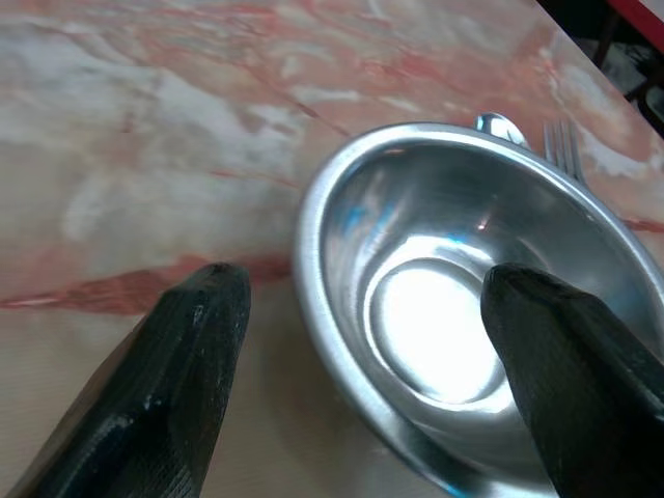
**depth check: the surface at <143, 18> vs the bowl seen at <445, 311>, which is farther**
The surface at <143, 18> is more distant.

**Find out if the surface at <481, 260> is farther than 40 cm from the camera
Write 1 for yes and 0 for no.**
0

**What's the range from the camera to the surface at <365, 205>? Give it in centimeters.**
Roughly 14.6 cm from the viewpoint.

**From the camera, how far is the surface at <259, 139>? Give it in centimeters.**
19.5 cm from the camera.

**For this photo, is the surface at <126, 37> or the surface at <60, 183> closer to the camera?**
Going with the surface at <60, 183>.

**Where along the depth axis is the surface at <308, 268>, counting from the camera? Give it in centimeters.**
About 10.8 cm.

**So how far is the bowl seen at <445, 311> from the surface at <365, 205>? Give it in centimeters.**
That's roughly 5.3 cm.

